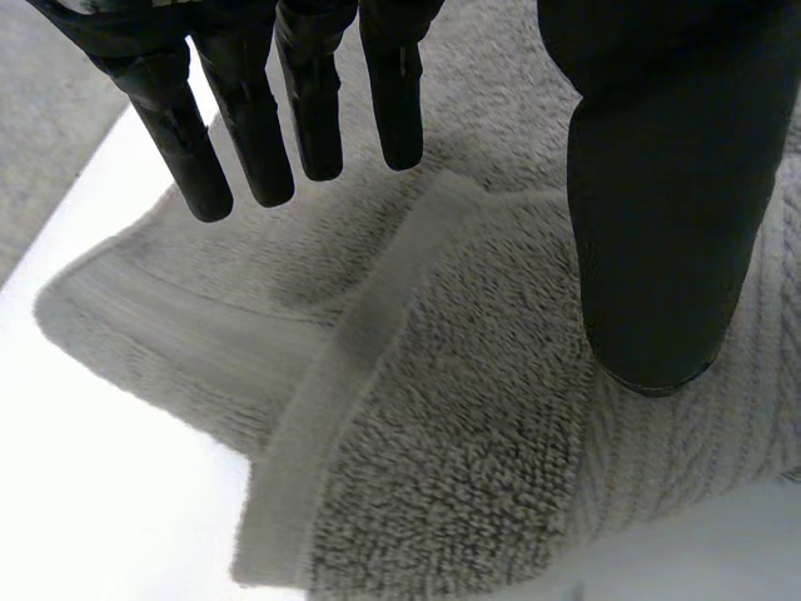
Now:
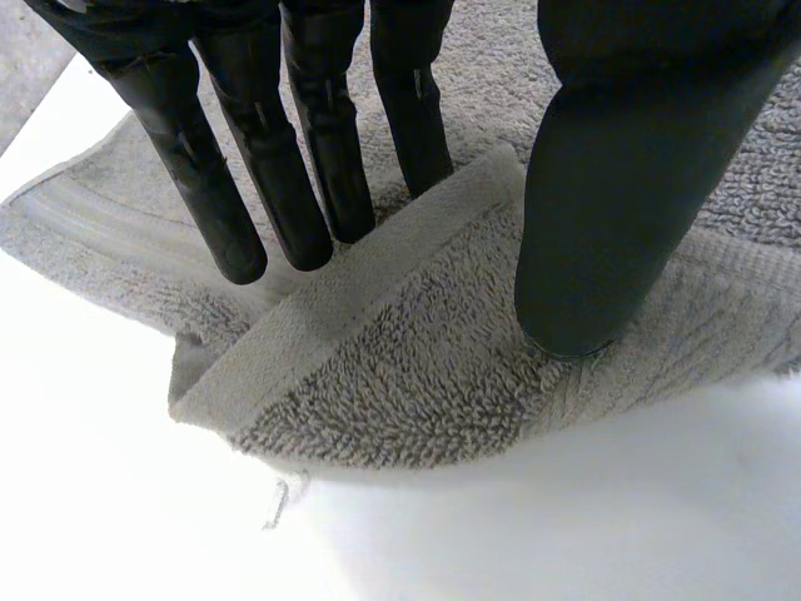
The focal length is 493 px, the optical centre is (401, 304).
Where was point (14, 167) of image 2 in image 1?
[58, 233]
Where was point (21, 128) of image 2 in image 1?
[67, 193]
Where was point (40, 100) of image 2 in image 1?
[84, 164]
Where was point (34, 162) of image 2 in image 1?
[78, 228]
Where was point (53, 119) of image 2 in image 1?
[96, 183]
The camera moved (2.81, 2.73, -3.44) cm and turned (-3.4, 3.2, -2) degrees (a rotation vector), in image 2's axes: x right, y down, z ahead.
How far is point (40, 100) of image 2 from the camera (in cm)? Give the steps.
In image 1: (84, 164)
Lens distortion: small
With the camera's turn undone = (84, 164) rotated by (3.4, -3.2, 2) degrees = (43, 113)
Disparity in y = 113 − 100 = 13 px
Pixels from centre = 113 − 304 = -191 px
Depth = (focal length × move down − pixels from centre × move ahead) ÷ disparity = (493 × 2.73 − (-191) × (-3.44)) ÷ 13 = (1345.89 − 657.04) ÷ 13 = 688.85 ÷ 13 = 53.0 cm
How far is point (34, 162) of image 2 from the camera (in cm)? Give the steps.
In image 1: (78, 228)
Lens distortion: small
With the camera's turn undone = (78, 228) rotated by (3.4, -3.2, 2) degrees = (36, 182)
Disparity in y = 182 − 162 = 20 px
Pixels from centre = 182 − 304 = -122 px
Depth = (focal length × move down − pixels from centre × move ahead) ÷ disparity = (493 × 2.73 − (-122) × (-3.44)) ÷ 20 = (1345.89 − 419.68) ÷ 20 = 926.21 ÷ 20 = 46.3 cm
